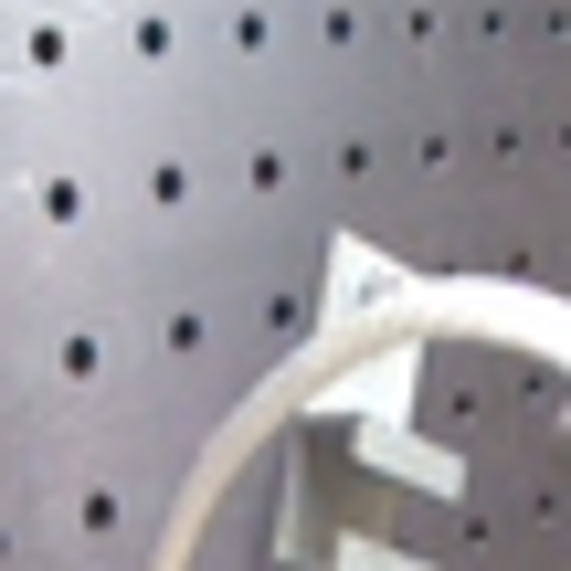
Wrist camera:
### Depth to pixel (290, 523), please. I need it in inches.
Depth: 9.7 in.

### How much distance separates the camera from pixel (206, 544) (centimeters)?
Looks like 23.9 cm.

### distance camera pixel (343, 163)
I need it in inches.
Estimated at 10.5 in.

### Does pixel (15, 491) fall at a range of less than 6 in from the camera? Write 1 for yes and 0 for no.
0

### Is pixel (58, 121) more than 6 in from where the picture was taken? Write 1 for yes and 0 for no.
1

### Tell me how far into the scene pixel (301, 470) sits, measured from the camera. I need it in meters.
It's 0.248 m away.

